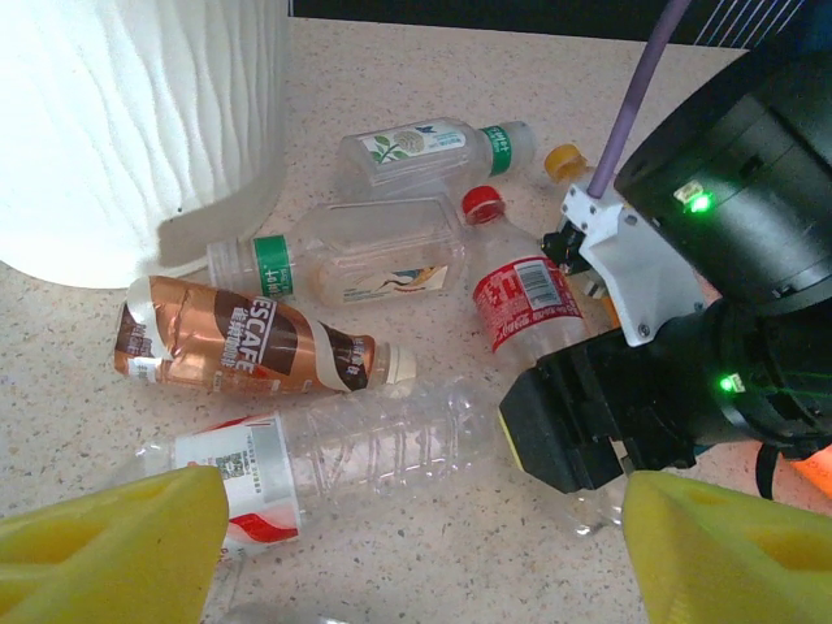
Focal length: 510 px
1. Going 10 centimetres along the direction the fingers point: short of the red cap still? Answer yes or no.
Yes.
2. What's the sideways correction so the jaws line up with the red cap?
Relative to the jaws, the side-to-side position of the red cap is 4.4 centimetres to the right.
